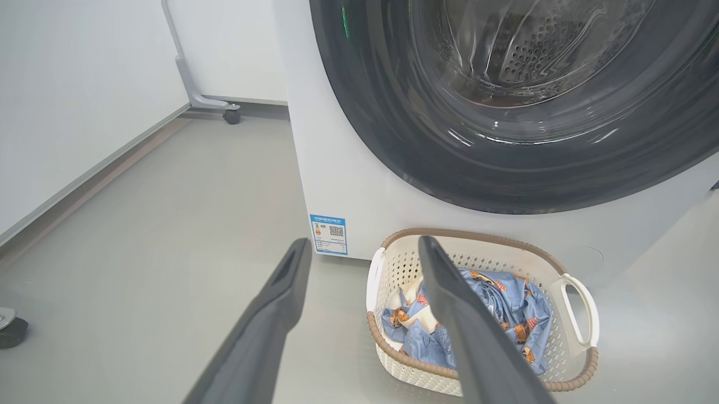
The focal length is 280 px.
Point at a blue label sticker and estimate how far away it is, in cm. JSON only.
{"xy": [328, 226], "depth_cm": 48.7}
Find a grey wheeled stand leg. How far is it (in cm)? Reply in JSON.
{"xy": [200, 101], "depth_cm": 93.7}
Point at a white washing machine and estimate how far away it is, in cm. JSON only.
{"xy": [503, 118], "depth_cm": 33.5}
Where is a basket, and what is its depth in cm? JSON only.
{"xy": [478, 251], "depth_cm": 44.6}
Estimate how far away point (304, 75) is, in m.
0.307
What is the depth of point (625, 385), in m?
0.382
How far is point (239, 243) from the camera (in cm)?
60.4
